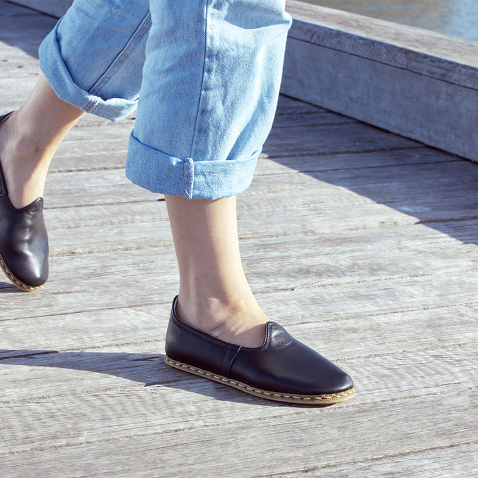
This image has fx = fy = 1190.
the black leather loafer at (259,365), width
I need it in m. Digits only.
0.09

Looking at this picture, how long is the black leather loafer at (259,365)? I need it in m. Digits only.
0.24

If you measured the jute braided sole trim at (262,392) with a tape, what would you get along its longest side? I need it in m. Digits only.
0.23

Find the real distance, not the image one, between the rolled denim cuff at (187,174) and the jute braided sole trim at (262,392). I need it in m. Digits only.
0.29

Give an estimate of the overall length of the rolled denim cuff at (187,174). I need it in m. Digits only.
0.15

